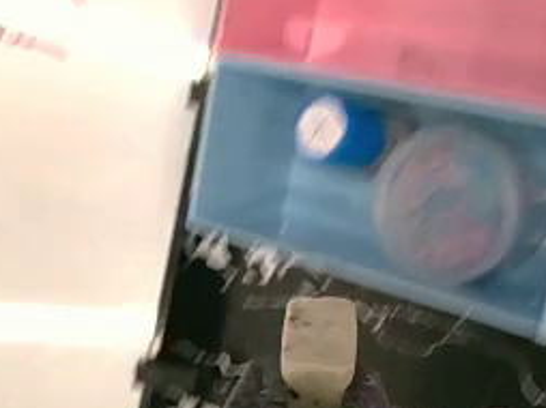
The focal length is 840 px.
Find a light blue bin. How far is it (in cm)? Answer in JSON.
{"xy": [254, 194], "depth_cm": 39.8}
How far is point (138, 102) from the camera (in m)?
0.41
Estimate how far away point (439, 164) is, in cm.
32.7
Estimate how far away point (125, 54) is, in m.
0.41
